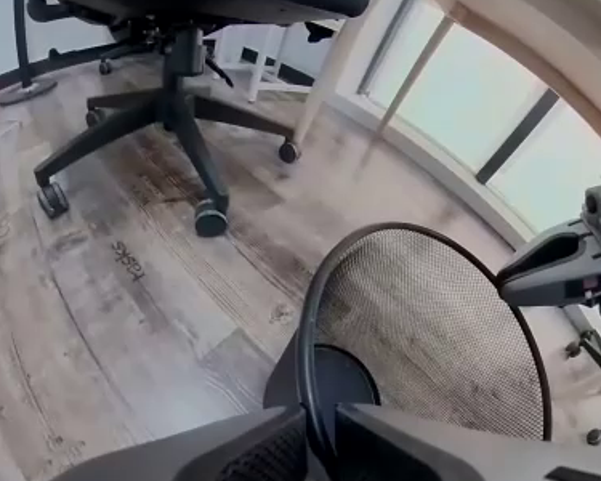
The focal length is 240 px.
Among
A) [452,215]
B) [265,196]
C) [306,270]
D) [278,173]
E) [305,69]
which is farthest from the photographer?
[305,69]

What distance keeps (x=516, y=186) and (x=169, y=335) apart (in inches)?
68.31

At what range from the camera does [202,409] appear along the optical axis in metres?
0.27

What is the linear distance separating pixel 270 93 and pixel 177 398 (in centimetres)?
138.5

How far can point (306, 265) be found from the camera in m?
0.49

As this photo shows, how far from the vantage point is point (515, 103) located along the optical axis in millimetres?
990

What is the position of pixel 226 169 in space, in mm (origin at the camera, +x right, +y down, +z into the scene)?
(-198, -196, 650)

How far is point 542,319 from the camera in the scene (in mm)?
675

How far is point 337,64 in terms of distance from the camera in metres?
0.60

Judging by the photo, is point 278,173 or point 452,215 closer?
point 278,173

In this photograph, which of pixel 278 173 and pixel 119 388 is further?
pixel 278 173

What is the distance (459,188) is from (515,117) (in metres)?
0.57

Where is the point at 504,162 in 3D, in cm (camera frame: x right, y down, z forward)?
(113.2, -49.5, 111.5)

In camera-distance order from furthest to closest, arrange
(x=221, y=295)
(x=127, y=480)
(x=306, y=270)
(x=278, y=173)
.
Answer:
(x=278, y=173) > (x=306, y=270) > (x=221, y=295) > (x=127, y=480)

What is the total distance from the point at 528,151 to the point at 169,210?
168.2cm

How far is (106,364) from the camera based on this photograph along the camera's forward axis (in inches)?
10.41

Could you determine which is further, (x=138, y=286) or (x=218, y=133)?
(x=218, y=133)

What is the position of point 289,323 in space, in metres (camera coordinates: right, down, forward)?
(-0.021, 0.139, 0.393)

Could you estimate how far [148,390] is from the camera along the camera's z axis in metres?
0.26

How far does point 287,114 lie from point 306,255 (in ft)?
2.73

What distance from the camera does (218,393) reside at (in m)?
0.29

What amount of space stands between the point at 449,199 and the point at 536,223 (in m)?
0.71

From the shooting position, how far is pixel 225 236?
1.598ft
